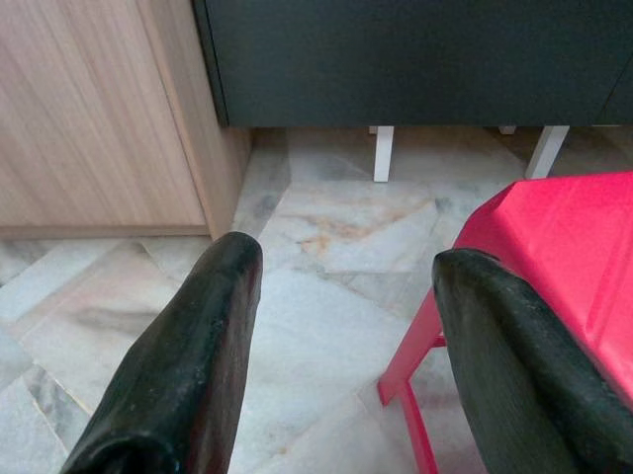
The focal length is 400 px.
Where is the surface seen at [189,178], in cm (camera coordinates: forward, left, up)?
(73.1, 23.7, 10.5)

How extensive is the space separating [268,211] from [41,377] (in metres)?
0.544

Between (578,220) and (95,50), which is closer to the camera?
(578,220)

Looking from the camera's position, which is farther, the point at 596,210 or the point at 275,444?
the point at 275,444

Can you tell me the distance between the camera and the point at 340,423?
2.058ft

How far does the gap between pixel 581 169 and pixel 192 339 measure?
1.245 m

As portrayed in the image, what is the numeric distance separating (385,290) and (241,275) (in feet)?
2.441

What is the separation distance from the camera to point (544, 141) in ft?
3.110

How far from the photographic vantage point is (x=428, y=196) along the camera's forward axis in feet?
3.279

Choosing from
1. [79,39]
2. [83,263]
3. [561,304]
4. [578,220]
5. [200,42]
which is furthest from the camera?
[83,263]

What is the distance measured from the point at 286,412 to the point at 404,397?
20.5cm

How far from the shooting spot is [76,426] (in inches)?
24.89

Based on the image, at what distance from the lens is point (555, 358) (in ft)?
0.198

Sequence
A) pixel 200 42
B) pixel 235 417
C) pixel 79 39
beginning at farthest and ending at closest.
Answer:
pixel 200 42, pixel 79 39, pixel 235 417

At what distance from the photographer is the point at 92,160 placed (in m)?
0.709

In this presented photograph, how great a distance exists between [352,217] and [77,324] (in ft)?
1.987

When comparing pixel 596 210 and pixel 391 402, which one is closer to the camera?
pixel 596 210

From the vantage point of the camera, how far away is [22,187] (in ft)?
2.484

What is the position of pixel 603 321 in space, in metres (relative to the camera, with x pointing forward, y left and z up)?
(0.240, -0.169, -0.051)

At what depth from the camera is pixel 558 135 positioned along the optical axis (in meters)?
0.921

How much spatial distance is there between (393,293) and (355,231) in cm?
18.4

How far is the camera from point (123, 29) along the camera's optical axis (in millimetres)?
552

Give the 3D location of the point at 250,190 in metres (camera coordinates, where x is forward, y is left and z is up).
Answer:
(1.029, 0.176, 0.116)
